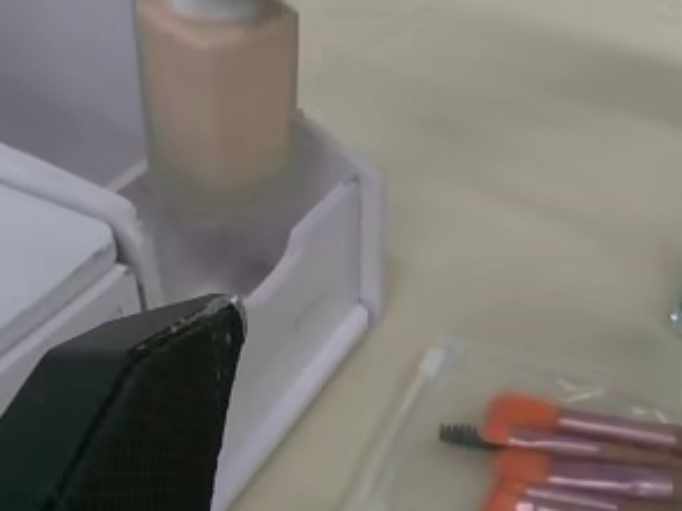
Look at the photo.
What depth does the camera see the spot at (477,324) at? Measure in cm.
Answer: 36 centimetres
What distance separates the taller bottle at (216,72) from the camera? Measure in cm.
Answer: 25 centimetres
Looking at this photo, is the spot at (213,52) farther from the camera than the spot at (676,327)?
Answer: No
